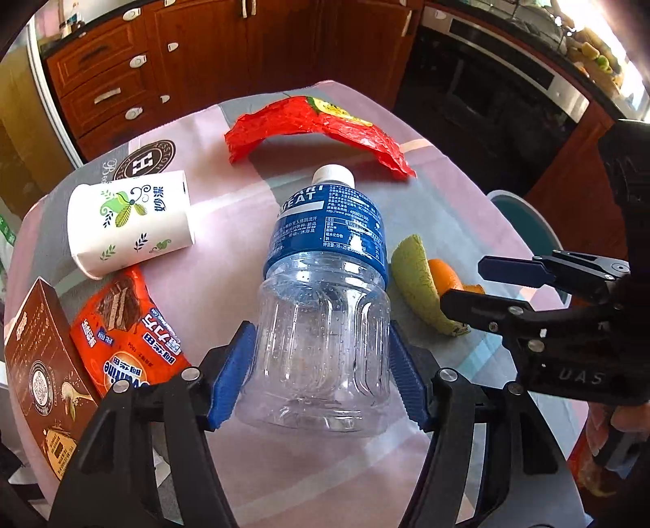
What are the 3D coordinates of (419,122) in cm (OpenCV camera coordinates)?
(38.1, -53.0, 77.3)

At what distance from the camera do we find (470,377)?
5.44 inches

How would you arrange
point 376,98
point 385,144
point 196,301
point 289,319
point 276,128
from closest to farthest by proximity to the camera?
point 289,319, point 196,301, point 276,128, point 385,144, point 376,98

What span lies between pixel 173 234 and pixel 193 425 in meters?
0.116

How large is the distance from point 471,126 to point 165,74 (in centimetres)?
113.6

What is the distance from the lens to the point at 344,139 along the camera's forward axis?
18.0cm

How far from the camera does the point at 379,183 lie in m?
0.218

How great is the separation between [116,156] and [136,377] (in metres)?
0.276

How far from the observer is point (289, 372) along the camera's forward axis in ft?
0.288

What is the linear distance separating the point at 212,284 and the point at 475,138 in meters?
0.842

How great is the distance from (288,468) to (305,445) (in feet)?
0.059

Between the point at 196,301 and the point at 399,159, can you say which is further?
the point at 399,159

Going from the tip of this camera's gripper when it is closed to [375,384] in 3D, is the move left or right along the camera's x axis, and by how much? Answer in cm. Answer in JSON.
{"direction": "right", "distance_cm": 2.3}

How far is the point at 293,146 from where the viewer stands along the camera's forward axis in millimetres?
233

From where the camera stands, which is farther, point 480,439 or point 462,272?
point 462,272

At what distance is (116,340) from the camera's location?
10.4 centimetres

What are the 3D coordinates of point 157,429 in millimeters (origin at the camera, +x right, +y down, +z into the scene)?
(-97, 100, 103)

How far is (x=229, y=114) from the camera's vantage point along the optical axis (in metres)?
0.256

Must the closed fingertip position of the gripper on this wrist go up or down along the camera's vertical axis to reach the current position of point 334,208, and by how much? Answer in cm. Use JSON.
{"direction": "up", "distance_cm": 6.1}

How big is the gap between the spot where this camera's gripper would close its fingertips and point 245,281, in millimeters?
59

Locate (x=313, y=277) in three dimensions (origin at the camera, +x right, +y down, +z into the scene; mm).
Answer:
(-2, 6, 102)

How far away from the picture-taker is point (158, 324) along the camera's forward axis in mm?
114

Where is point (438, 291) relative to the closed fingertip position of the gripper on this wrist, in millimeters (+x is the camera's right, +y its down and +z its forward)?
(74, -18, 9)

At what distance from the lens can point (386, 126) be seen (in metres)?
0.277

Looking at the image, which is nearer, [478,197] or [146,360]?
[146,360]

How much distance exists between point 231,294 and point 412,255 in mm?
119

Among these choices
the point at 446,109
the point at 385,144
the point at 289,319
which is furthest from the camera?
the point at 446,109
